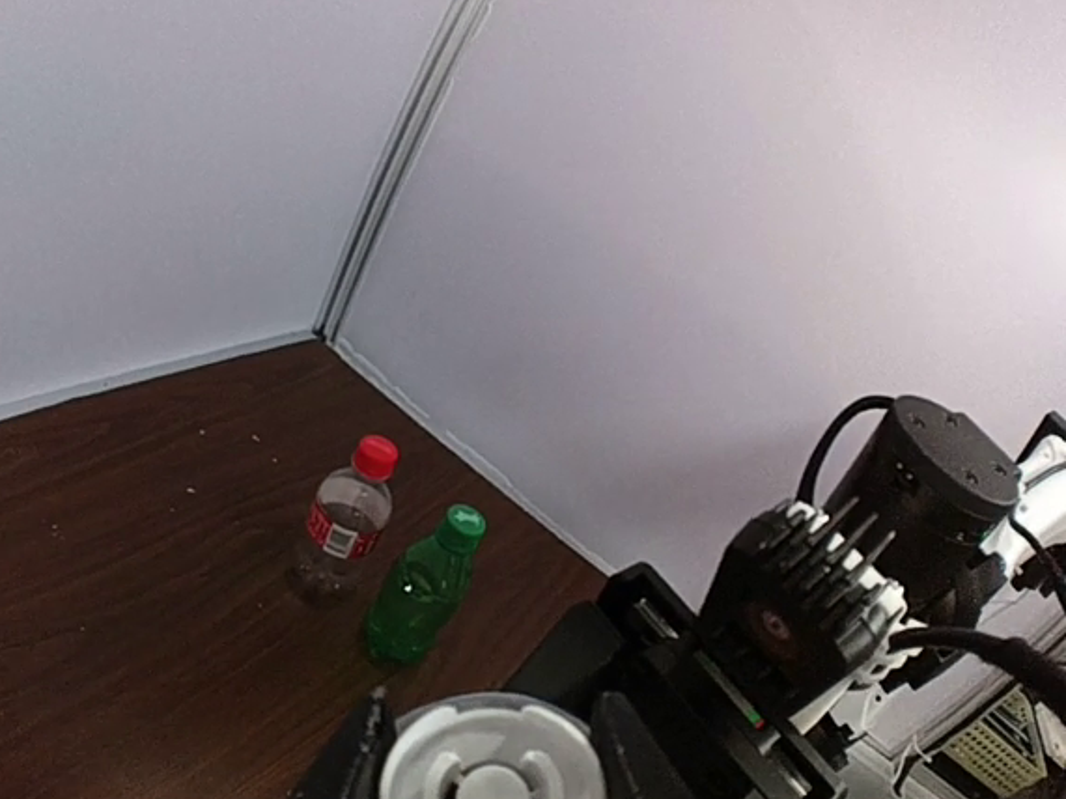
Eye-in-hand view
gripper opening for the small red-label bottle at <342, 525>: 5.8 cm
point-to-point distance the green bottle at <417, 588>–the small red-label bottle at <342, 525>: 7.6 cm
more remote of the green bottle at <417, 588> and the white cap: the green bottle
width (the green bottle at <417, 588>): 5.6 cm
